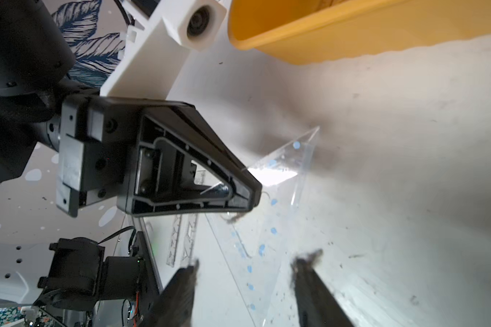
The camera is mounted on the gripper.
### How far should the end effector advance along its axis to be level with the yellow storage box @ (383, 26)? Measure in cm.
about 7.5 centimeters

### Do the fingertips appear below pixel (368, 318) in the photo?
no

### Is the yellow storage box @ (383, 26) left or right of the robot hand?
right

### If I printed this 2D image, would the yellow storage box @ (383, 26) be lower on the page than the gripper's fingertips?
no

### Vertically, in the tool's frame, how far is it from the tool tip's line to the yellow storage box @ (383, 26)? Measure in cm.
up: 8.1 centimeters

